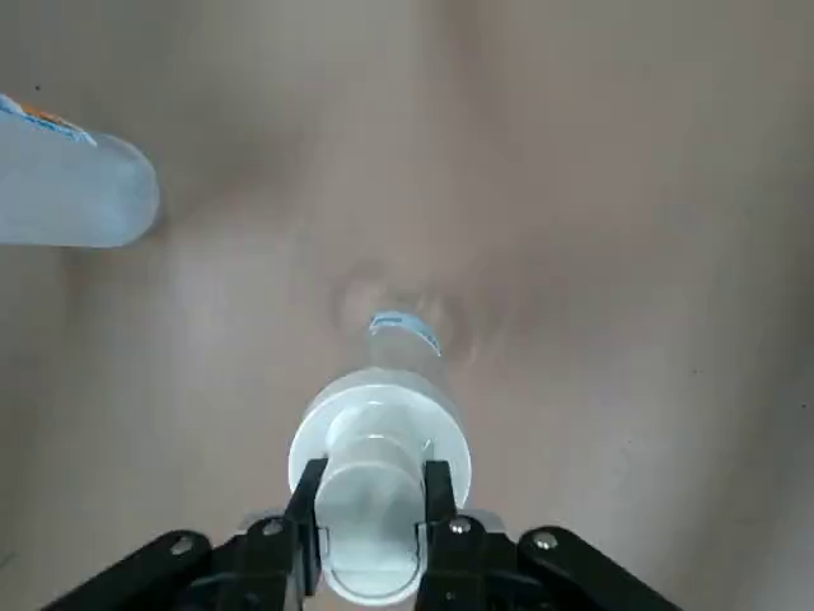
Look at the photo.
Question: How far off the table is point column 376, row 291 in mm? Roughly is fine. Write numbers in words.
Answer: Zero millimetres

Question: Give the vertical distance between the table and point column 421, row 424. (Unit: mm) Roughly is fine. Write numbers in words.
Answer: Two hundred forty-one millimetres

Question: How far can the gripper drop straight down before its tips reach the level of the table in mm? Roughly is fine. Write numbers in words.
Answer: Two hundred fifty-two millimetres

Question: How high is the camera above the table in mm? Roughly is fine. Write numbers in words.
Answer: Four hundred one millimetres

